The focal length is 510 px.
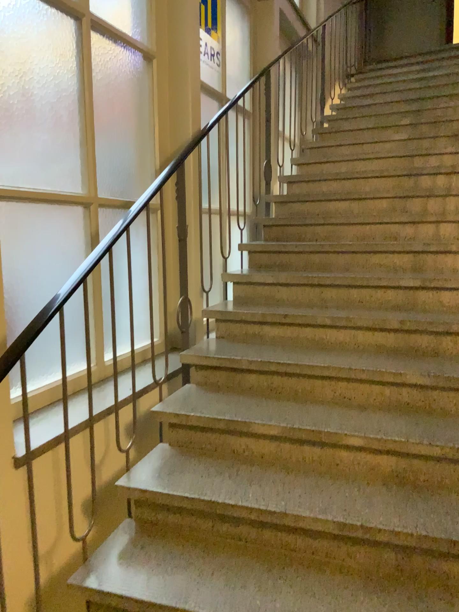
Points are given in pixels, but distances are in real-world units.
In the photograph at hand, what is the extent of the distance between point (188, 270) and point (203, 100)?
5.13ft

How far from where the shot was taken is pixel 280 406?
2172mm

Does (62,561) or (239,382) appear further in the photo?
(239,382)

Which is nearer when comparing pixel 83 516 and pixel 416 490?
pixel 416 490

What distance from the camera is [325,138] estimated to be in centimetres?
459

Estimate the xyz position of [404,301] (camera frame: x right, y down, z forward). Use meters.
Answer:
(0.89, 0.01, 2.58)

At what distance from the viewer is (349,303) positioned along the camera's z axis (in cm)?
264

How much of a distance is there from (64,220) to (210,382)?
3.26 ft

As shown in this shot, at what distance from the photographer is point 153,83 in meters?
2.96

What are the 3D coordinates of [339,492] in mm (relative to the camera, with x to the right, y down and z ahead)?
(383, 666, 1749)

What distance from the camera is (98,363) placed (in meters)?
1.86

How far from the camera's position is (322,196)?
12.3 ft

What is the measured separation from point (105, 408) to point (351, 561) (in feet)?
3.67

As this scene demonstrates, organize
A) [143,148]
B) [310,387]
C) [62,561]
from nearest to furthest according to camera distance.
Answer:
[62,561]
[310,387]
[143,148]

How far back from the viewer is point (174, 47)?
300 cm

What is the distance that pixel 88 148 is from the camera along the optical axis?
7.82ft

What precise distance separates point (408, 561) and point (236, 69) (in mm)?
4015

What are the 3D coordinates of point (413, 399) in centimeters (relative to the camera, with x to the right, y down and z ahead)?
(76, 41, 209)

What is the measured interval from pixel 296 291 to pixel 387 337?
60cm

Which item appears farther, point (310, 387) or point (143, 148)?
point (143, 148)

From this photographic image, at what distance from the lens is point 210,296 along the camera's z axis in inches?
123

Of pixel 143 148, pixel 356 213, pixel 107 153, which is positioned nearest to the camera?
pixel 107 153

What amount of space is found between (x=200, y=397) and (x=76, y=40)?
1.73 m
